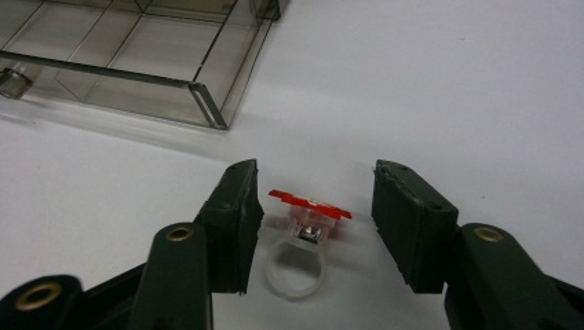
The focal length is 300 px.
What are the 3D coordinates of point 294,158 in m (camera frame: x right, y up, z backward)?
(0.001, 0.002, -0.125)

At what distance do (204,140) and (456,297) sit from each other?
10.8 cm

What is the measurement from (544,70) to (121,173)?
0.194m

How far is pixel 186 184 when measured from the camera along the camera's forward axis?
4.84 inches

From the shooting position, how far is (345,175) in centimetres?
11.9

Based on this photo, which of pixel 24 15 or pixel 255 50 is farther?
pixel 24 15

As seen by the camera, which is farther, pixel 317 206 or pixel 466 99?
pixel 466 99

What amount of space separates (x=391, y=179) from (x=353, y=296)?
44 millimetres

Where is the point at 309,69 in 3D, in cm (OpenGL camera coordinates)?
(0.9, 4.7, -14.8)

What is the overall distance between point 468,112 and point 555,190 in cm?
4.3

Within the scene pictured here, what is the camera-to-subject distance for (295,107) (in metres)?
0.137

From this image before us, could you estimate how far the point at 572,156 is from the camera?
11.5 cm

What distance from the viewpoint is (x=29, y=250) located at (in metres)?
0.115

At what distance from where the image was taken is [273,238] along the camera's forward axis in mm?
110

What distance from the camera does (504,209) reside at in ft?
0.352

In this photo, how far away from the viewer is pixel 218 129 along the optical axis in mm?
135

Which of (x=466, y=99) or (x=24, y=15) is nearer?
(x=466, y=99)
